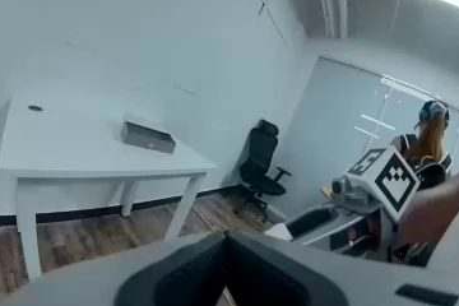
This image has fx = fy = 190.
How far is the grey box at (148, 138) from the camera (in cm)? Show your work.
True span ≈ 23.3 cm
Edge pixels: (121, 130), (175, 146)
Span in the image = √((175 − 121)² + (146 − 130)²) = 56 px
Distance from the camera = focal length × true span / span in the image = 190 × 23.3 / 56 = 79.1 cm
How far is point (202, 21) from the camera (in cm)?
116.8
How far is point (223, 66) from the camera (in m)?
1.540
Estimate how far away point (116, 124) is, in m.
0.895
